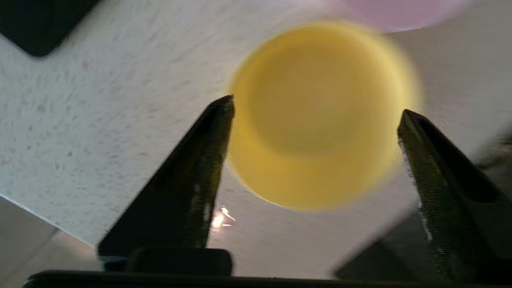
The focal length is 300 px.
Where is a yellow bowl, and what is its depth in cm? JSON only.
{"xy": [323, 87], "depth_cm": 22.3}
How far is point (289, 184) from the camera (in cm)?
21.7
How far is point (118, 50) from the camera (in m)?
0.197
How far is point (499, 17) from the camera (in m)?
0.229
